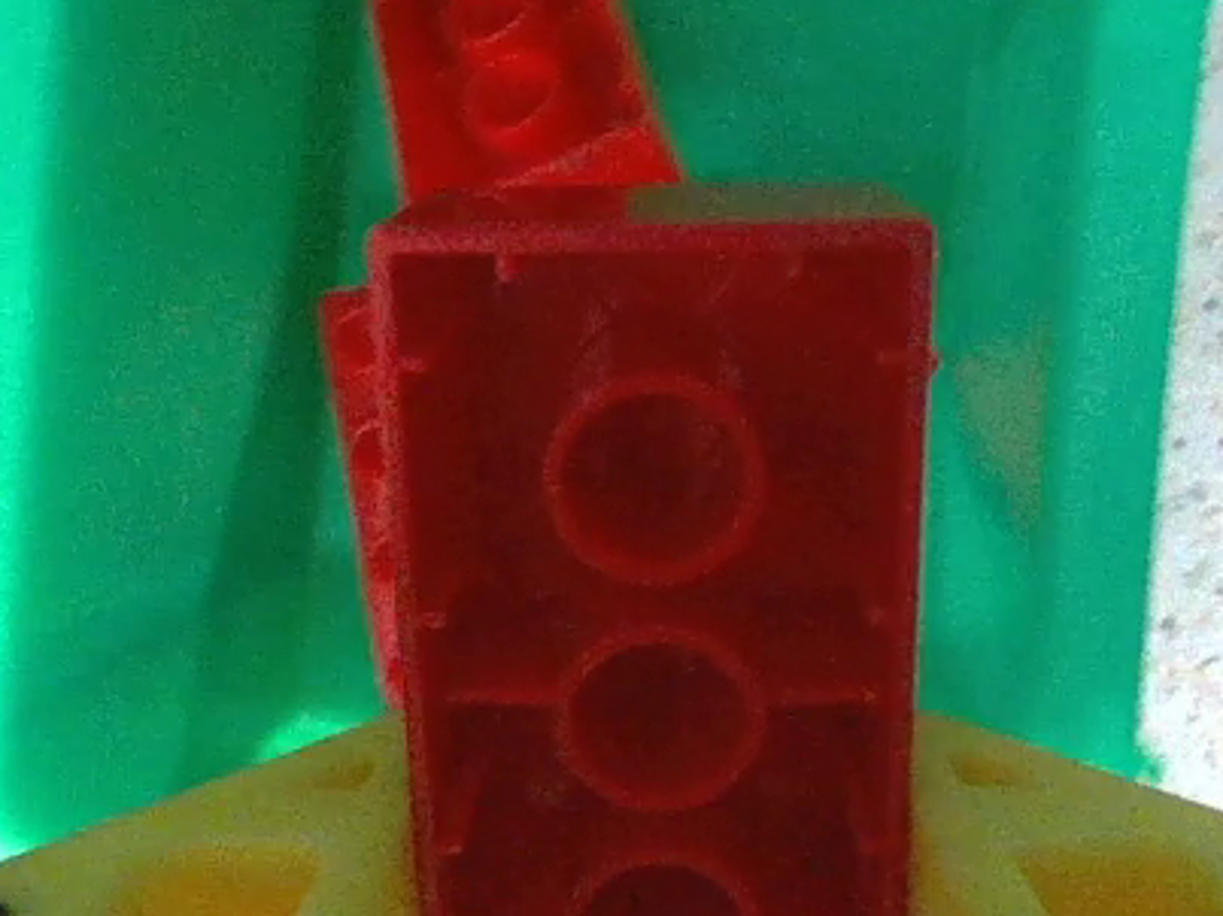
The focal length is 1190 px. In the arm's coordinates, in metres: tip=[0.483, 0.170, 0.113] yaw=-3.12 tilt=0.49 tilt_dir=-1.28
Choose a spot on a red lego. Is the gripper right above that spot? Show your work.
Red lego: pixel (657, 656)
Spot straight below the gripper: (662, 774)
Error right in the image ≈ 0.002 m
Error up in the image ≈ 0.013 m
Image right, in the arm's axes = (cos(yaw), sin(yaw)) = (cos(-3.12), sin(-3.12)) = (-1.000, -0.022)
Image up, in the arm's axes = (-sin(yaw), cos(yaw)) = (0.022, -1.000)
Move = error right × image right + error up × image up = 0.002 × (-1.000, -0.022) + 0.013 × (0.022, -1.000) = (-0.002, -0.013) m
Target = tip + move = (0.483, 0.170) + (-0.002, -0.013) = (0.481, 0.157) m
Length of the move = √((-0.002)² + (-0.013)²) = 0.013 m
Lined up (within 0.02 m)? 0.013 < 0.02, so yes
